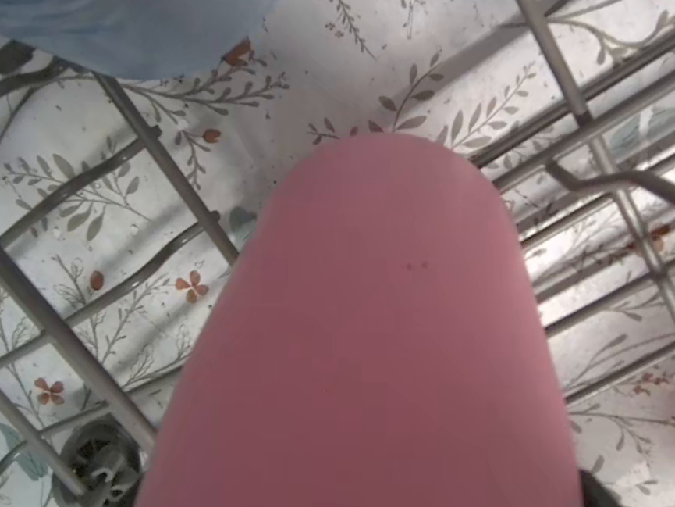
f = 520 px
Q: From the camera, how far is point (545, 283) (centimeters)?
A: 19.5 cm or so.
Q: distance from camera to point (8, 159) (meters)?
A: 0.198 m from the camera.
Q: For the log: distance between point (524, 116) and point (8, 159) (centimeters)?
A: Somewhere around 18.8 cm.
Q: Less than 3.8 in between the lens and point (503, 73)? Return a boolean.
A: False
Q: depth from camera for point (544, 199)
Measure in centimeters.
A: That's 18.3 cm.
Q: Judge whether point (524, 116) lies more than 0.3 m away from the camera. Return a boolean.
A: False
